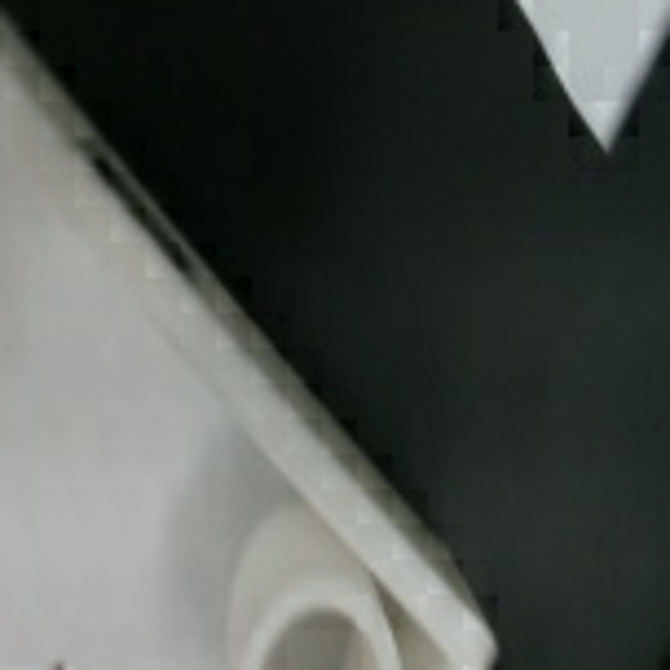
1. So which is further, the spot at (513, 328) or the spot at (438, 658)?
spot at (513, 328)
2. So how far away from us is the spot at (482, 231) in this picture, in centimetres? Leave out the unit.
16.0
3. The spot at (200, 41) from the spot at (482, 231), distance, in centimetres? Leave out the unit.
6.7
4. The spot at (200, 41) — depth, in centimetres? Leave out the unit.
14.4
